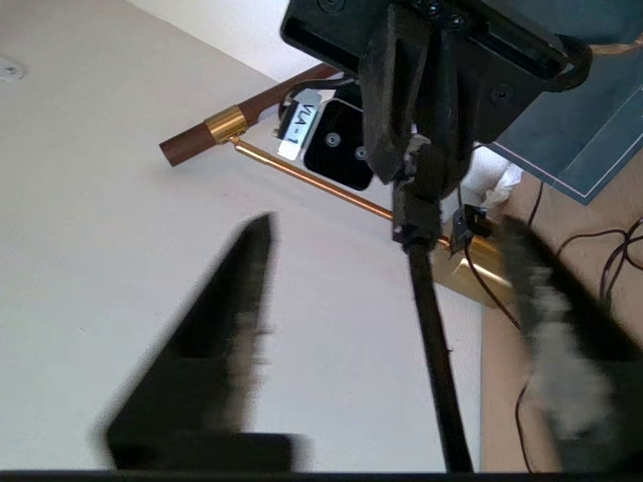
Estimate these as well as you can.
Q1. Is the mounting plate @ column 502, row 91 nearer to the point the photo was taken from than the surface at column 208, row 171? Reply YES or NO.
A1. YES

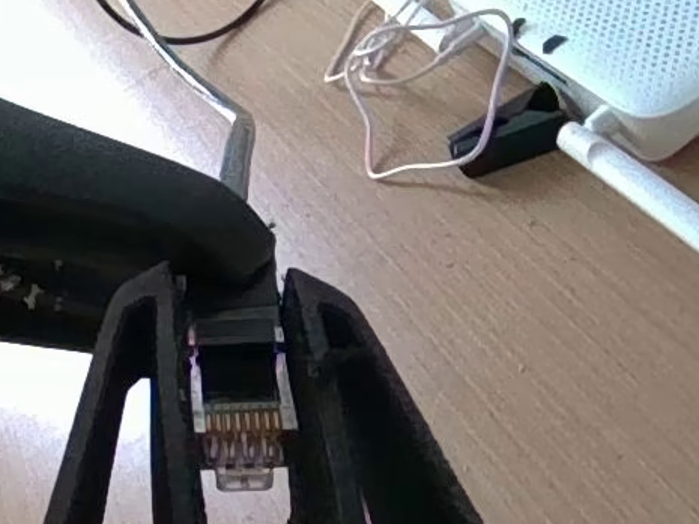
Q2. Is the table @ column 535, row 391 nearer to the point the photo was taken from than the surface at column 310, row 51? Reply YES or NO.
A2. YES

